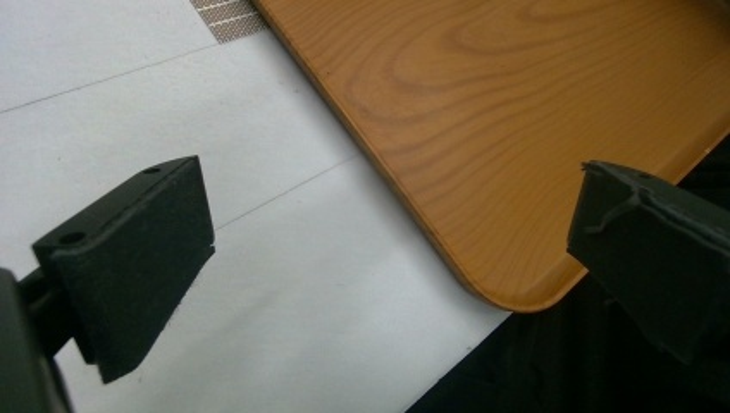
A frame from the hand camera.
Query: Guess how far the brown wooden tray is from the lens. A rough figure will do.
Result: 0.22 m
